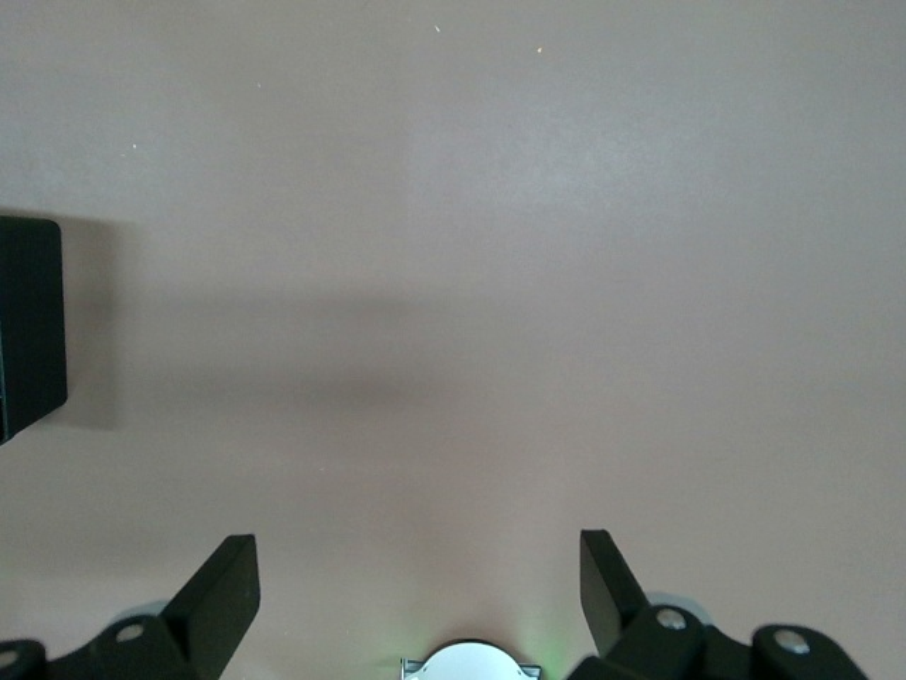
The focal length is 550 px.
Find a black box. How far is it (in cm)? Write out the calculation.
Pixel: (33, 333)
Edges: (33, 220), (33, 422)
Apparent size = 422 - 220 = 202 px
True size: about 22.4 cm
Depth = focal length * true size / apparent size = 550 * 22.4 / 202 = 61.0 cm
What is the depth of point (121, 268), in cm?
63.3
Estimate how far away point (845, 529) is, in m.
0.676
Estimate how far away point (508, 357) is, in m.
0.642
